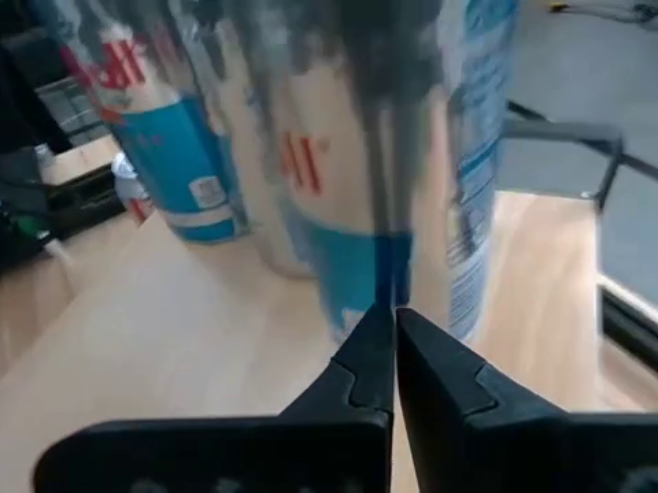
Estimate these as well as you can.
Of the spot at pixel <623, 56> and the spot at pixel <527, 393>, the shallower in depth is the spot at pixel <527, 393>.
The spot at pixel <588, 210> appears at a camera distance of 17.2 cm.
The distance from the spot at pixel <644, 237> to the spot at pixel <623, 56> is 130.7 cm.
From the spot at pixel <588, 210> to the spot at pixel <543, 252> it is 3.1 cm.
